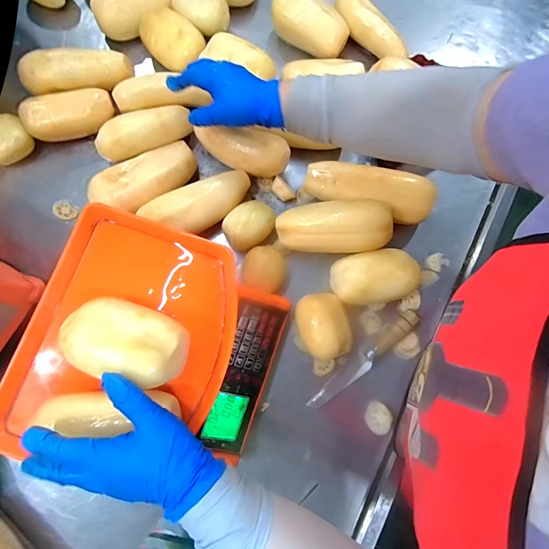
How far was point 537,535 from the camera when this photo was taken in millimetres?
165

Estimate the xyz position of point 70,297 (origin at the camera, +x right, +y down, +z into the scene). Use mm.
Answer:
(-235, 26, 378)

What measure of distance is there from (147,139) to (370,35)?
1.322 ft

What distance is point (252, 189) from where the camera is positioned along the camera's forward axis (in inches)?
20.88

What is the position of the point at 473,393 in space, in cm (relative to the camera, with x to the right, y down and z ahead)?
(13.3, 7.9, 21.8)

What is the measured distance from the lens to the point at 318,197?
1.673ft

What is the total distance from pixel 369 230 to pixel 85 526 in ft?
1.858

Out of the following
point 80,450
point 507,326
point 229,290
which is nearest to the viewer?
point 507,326

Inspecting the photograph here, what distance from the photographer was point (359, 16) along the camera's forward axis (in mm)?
534

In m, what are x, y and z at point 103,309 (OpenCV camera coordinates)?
(-0.171, 0.035, 0.327)

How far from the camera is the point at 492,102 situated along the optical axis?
27.1 centimetres

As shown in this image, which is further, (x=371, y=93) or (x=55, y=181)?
(x=55, y=181)

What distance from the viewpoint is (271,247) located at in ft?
1.543

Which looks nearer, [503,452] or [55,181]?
[503,452]

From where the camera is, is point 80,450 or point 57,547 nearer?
point 80,450

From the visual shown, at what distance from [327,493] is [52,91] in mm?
726

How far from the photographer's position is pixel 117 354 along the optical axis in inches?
12.09

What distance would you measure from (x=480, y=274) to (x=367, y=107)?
204 millimetres

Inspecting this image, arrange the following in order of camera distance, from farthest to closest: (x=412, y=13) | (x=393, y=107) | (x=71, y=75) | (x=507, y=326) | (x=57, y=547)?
(x=412, y=13) > (x=71, y=75) > (x=57, y=547) > (x=393, y=107) > (x=507, y=326)

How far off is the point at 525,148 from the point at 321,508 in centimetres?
48.0

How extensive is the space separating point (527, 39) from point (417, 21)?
0.663ft

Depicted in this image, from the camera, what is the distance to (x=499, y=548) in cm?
17.3

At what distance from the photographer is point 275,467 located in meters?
0.468
